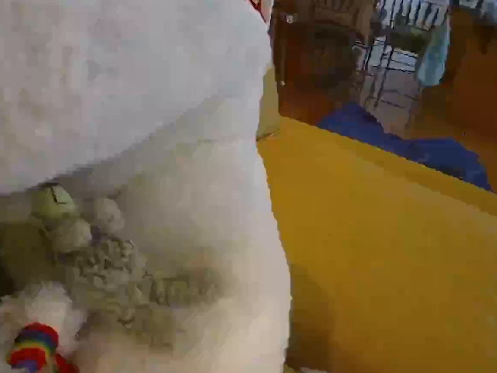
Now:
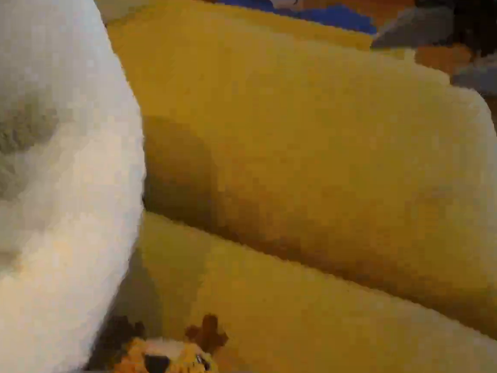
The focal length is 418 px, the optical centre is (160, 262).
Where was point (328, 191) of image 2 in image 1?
[440, 370]
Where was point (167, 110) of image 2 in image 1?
[290, 249]
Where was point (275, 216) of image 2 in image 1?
out of view
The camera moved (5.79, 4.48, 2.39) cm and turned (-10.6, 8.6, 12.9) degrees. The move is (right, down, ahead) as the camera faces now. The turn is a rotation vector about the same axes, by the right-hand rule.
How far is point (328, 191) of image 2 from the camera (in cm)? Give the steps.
In image 1: (440, 370)
Lens distortion: too large to triangulate
Estimated depth ~ 42.5 cm
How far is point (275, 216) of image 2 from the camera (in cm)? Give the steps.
In image 1: out of view, so can't triangulate
Estimated depth ~ 42.0 cm
